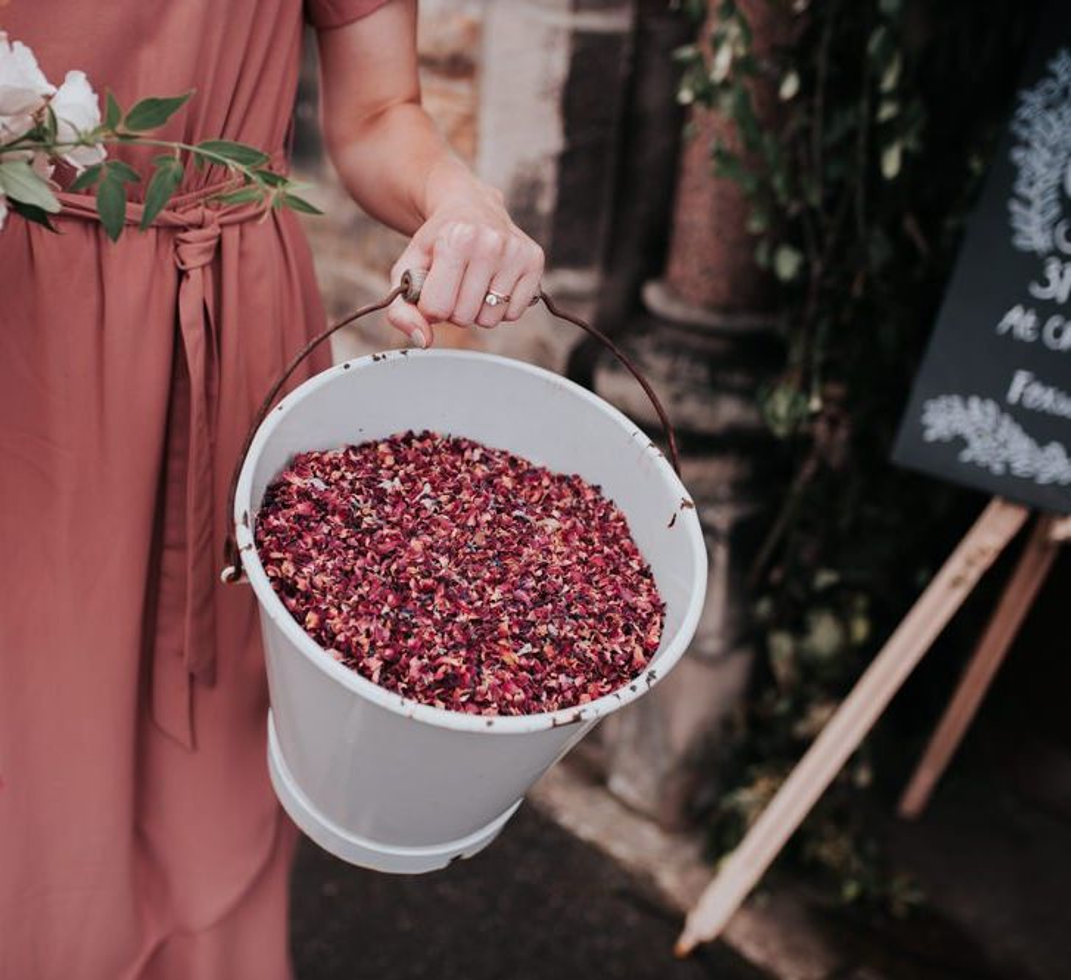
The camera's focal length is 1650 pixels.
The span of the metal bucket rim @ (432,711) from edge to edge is 27.8 cm.
